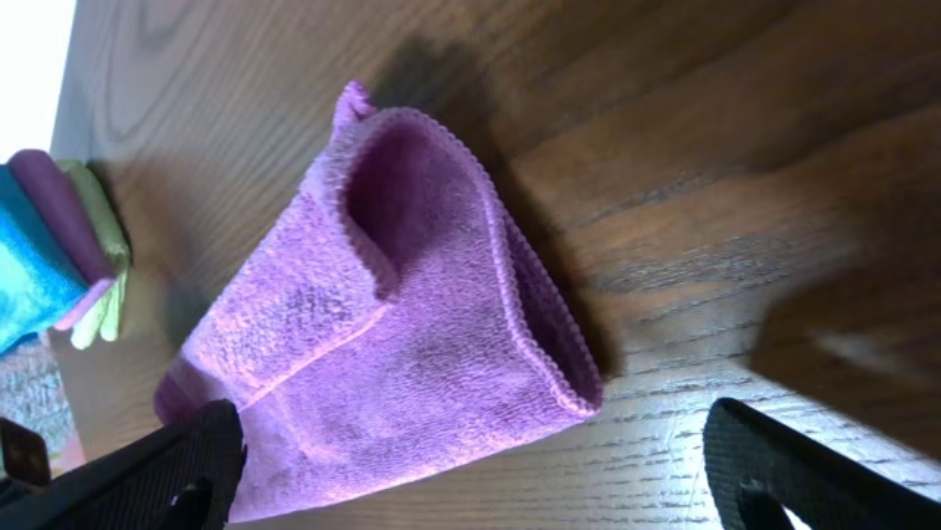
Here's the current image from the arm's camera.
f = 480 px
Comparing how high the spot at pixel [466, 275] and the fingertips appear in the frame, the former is higher.
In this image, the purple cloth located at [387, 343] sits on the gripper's left.
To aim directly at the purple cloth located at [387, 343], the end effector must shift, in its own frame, down.
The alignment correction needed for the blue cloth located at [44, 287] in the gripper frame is 31.7 cm left and 9.3 cm down.
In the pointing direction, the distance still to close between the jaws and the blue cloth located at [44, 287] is 24.0 cm.
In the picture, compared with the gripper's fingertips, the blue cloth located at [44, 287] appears higher.
